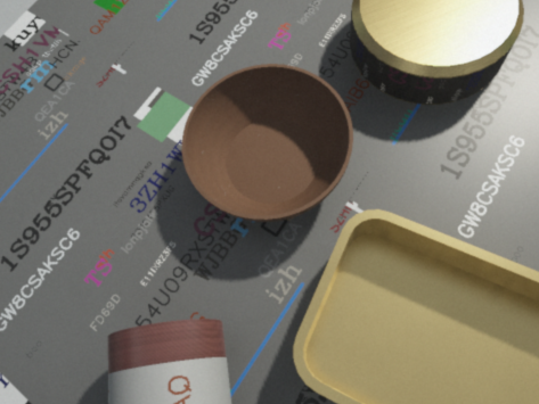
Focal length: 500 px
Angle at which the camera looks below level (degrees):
70
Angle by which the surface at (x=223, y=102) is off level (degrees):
65
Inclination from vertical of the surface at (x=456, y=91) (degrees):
0
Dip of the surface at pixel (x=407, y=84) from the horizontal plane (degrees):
90
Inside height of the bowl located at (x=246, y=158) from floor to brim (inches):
1
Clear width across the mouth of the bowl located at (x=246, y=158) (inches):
3
